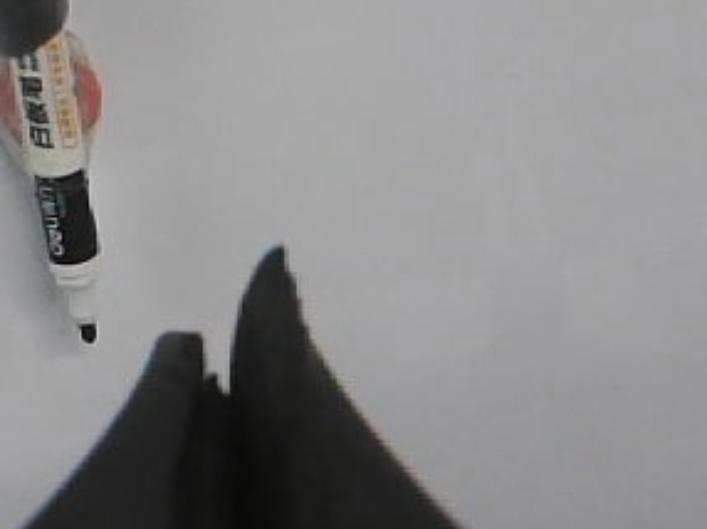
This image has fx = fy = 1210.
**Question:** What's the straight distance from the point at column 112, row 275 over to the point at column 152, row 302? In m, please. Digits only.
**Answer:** 0.016

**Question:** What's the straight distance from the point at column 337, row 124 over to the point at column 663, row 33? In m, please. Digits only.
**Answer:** 0.102

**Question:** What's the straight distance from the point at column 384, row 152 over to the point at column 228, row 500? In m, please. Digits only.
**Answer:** 0.259

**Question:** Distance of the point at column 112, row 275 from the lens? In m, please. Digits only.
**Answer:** 0.366

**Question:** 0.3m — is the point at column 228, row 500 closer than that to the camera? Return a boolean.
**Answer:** true

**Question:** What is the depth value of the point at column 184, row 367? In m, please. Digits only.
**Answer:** 0.117

